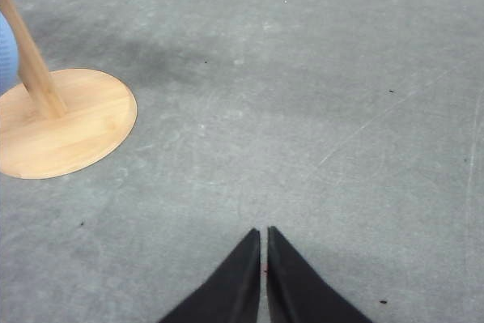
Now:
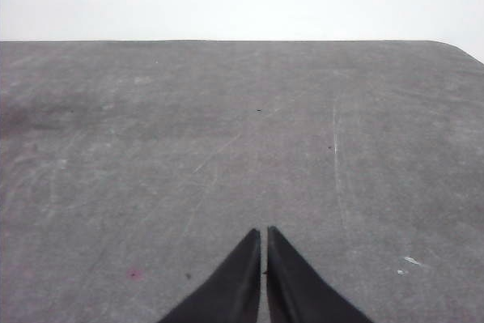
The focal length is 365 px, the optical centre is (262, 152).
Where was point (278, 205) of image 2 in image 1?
[401, 225]
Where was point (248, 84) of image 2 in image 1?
[382, 49]
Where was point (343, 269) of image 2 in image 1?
[458, 318]
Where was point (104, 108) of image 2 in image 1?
[235, 62]
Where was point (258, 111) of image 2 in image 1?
[390, 92]
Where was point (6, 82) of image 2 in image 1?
[143, 10]
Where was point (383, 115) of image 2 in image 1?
out of view
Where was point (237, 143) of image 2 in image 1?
[365, 135]
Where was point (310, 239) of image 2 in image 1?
[429, 274]
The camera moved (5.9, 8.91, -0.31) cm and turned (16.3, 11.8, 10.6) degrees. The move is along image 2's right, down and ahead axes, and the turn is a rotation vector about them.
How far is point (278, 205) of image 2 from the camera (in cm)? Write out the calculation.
In image 1: (401, 225)
Lens distortion: small
With the camera's turn undone = (401, 225) rotated by (-16.3, -11.8, -10.6) degrees = (350, 312)
Parallax in y = 312 - 205 = 107 px
Pixels from centre = 312 - 152 = 160 px
Depth = (focal length * move down - pixels from centre * move ahead) / parallax = (365 * 8.91 - 160 * (-0.31)) / 107 = (3252.15 - (-49.6)) / 107 = 3301.75 / 107 = 30.9 cm
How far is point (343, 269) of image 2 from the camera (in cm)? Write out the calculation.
In image 1: (458, 318)
Lens distortion: small
With the camera's turn undone = (458, 318) rotated by (-16.3, -11.8, -10.6) degrees = (431, 401)
Parallax in y = 401 - 269 = 132 px
Pixels from centre = 401 - 152 = 249 px
Depth = (focal length * move down - pixels from centre * move ahead) / parallax = (365 * 8.91 - 249 * (-0.31)) / 132 = (3252.15 - (-77.19)) / 132 = 3329.34 / 132 = 25.2 cm
